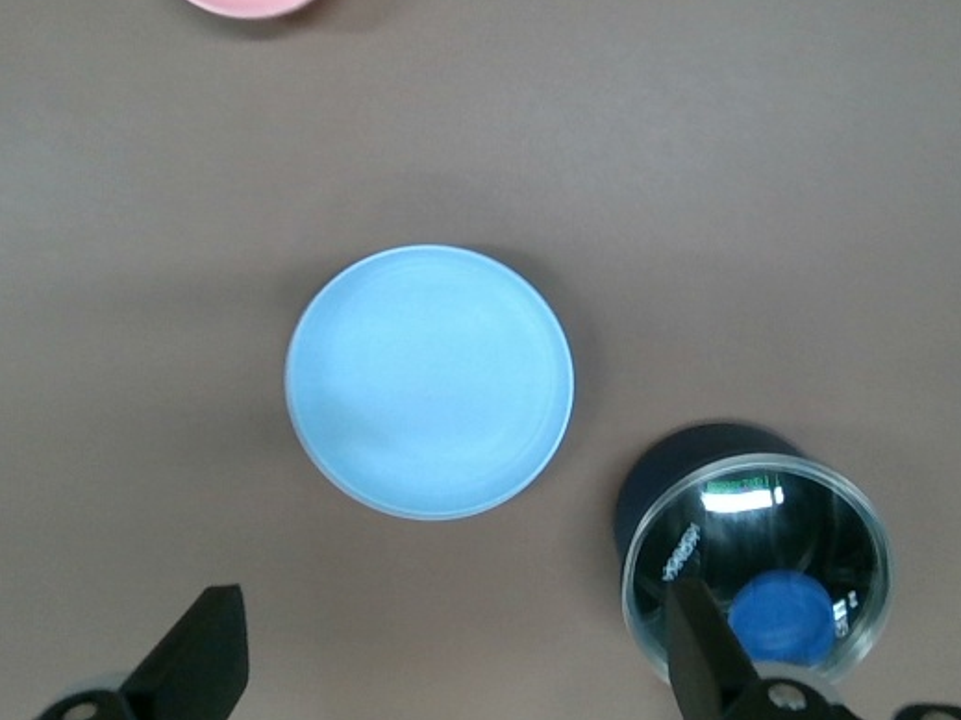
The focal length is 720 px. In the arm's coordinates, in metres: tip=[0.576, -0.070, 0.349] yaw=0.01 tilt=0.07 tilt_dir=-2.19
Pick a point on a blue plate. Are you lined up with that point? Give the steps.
Blue plate: pixel (432, 372)
Where the gripper would land: (505, 332)
Error right in the image ~ -0.053 m
Error up in the image ~ -0.029 m
Image right, in the arm's axes = (cos(yaw), sin(yaw)) = (cos(0.01), sin(0.01)) = (1.000, 0.010)
Image up, in the arm's axes = (-sin(yaw), cos(yaw)) = (-0.010, 1.000)
Move = error right * image right + error up * image up = -0.053 * (1.000, 0.010) + (-0.029) * (-0.010, 1.000) = (-0.053, -0.030) m
Target = tip + move = (0.576, -0.070) + (-0.053, -0.030) = (0.523, -0.100) m
Length of the move = sqrt((-0.053)**2 + (-0.030)**2) = 0.061 m
Lined up (within 0.02 m)? 0.061 >= 0.02, so no
